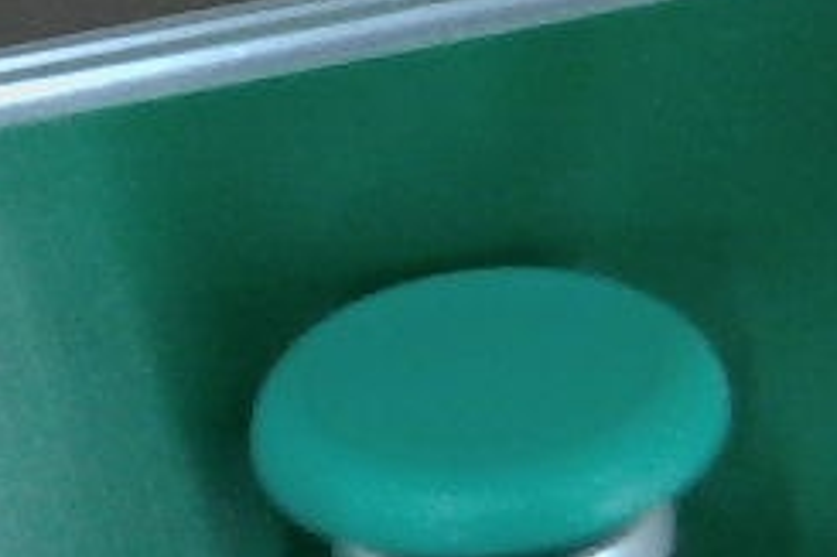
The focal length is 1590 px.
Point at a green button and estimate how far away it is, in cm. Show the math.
Position in the image: (476, 415)
Endpoints: (254, 418), (729, 418)
Span in the image = 729 - 254 = 475 px
Real span ~ 4.0 cm
Distance from the camera = focal length * real span / span in the image = 1590 * 4.0 / 475 = 13.4 cm
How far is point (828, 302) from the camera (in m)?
0.151
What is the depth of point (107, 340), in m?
0.149
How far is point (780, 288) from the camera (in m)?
0.151
